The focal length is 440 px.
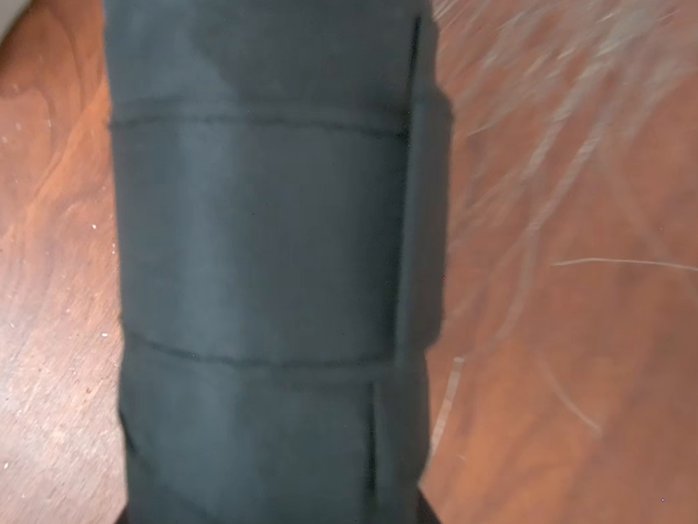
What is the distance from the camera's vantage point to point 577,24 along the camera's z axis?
196 mm

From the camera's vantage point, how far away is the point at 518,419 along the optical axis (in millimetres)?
209

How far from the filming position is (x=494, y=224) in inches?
7.78

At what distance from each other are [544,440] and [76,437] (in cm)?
19.7

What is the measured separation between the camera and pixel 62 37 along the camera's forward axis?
0.153 metres

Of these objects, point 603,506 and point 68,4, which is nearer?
point 68,4

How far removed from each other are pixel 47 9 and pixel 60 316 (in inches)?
4.57

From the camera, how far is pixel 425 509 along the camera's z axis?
0.079 m

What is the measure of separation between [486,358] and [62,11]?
22.1cm

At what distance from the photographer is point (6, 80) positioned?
0.151m

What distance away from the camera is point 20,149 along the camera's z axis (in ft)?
0.511

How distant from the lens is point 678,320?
21.9 centimetres

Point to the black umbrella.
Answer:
(262, 203)

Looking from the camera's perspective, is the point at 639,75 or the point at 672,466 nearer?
the point at 639,75

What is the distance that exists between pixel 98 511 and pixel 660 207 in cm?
26.6

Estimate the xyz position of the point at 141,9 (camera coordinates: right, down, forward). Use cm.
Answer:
(-2.9, -3.3, 5.5)

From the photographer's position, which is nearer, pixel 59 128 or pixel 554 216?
pixel 59 128

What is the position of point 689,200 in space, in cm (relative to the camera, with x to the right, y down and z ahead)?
(14.4, -2.7, 21.5)
